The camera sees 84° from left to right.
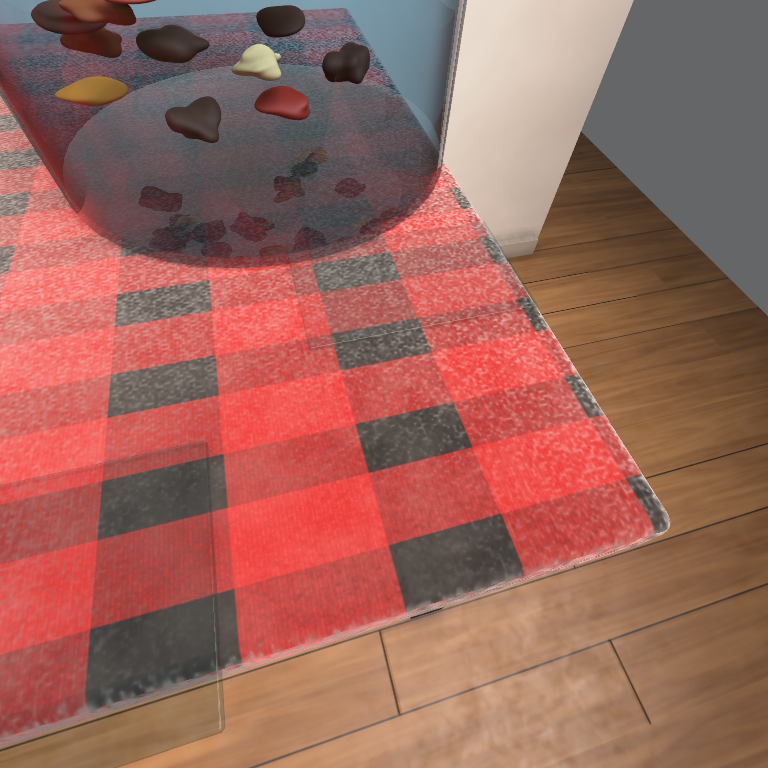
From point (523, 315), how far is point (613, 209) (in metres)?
1.65

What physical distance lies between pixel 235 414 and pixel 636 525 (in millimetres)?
277

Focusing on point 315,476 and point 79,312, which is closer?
point 315,476

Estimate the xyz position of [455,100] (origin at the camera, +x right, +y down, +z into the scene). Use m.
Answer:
(0.173, -0.687, 1.041)

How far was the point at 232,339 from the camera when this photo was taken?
343 mm

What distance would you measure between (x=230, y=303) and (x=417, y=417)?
18.8cm

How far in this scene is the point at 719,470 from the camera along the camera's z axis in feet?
3.55

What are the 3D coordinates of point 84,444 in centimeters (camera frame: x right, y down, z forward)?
(-20.1, 4.1, 28.9)

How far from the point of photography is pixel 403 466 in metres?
0.29

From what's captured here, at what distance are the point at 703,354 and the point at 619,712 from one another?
1.00m

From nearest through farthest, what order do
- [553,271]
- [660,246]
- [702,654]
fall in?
[702,654] → [553,271] → [660,246]

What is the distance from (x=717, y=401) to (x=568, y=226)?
797 millimetres

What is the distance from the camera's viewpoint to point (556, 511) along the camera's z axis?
276 mm

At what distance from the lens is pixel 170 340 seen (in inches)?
13.38

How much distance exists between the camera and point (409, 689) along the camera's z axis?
0.81 meters

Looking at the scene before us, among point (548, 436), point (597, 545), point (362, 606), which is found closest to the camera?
point (362, 606)

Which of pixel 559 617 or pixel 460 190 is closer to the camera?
pixel 460 190

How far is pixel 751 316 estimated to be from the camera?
1.39m

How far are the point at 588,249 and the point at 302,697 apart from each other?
157.1 cm

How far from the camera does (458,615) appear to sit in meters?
0.88

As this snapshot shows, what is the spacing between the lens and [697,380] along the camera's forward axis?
4.058 feet

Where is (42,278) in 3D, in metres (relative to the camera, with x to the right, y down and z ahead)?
(-0.295, -0.091, 0.372)

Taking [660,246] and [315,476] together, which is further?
[660,246]
